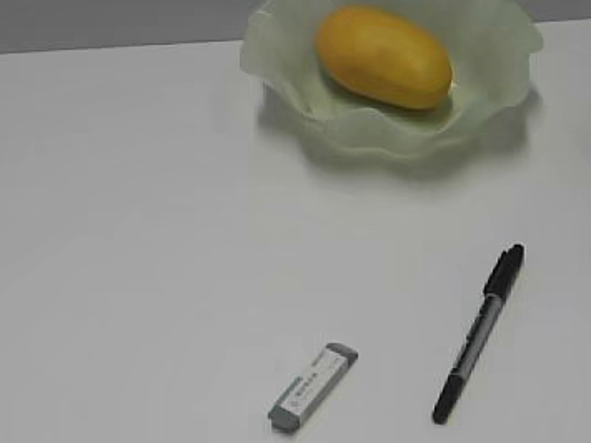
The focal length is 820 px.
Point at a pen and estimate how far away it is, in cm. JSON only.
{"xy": [498, 285], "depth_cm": 47.7}
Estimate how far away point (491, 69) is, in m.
0.611
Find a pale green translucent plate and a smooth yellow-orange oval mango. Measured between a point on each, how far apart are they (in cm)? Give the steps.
Pale green translucent plate: pixel (491, 39), depth ≈ 61.6 cm
Smooth yellow-orange oval mango: pixel (383, 57), depth ≈ 57.4 cm
Gap in the image plane ≈ 8.5 cm
Depth gap = 61.6 − 57.4 = 4.2 cm
Total distance = √(gap in the image plane² + depth gap²) = √(8.5² + 4.2²) = 9.5 cm
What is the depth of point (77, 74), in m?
0.640
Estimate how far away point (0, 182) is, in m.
0.551
